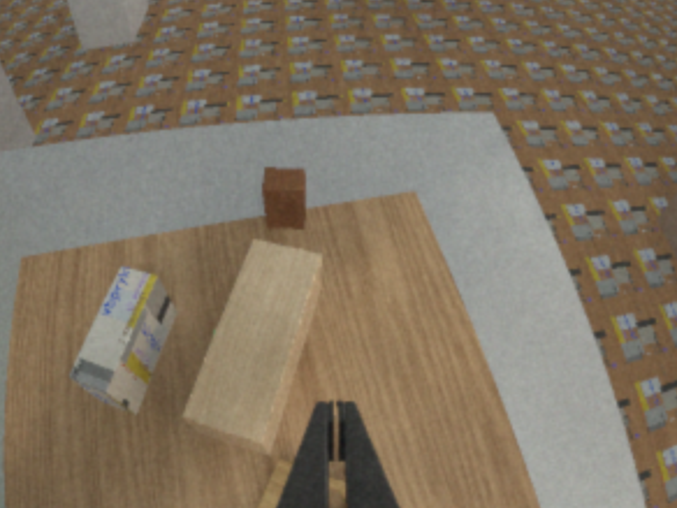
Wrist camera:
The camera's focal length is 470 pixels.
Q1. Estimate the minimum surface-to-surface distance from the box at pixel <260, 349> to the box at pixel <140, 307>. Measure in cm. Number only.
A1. 6

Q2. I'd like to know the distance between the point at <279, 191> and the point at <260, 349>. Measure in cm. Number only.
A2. 15

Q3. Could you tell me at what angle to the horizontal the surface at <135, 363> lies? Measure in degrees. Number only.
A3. 90

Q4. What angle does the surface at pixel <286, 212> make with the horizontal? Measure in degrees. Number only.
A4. 90

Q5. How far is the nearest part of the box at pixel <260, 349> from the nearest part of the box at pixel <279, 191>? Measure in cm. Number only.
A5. 5

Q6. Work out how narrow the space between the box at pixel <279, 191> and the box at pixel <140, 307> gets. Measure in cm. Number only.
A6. 12

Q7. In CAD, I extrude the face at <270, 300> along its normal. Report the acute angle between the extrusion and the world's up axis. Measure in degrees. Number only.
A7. 0

